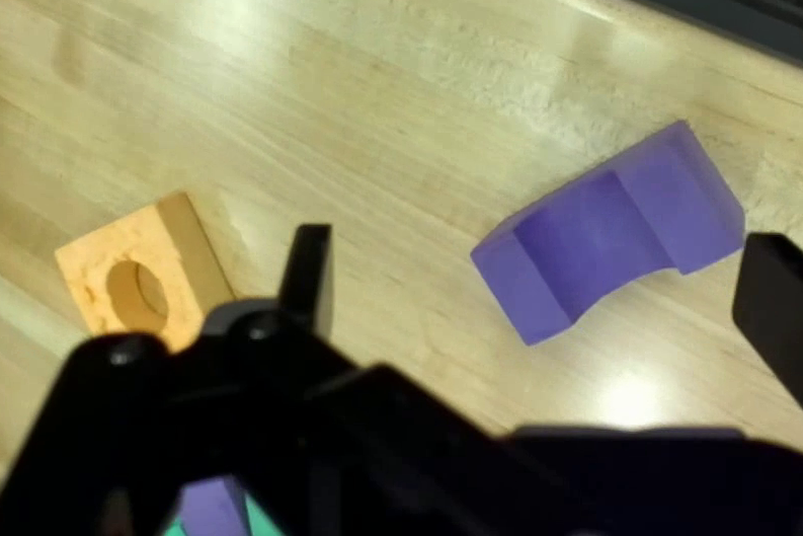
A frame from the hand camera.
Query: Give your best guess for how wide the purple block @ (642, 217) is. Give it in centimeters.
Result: 3.8 centimeters
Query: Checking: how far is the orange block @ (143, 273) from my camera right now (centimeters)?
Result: 37.2 centimeters
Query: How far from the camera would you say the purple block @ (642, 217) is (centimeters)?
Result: 23.6 centimeters
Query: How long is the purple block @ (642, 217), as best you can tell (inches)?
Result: 3.2 inches
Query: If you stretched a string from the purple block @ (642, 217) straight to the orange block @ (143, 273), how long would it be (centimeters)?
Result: 24.9 centimeters
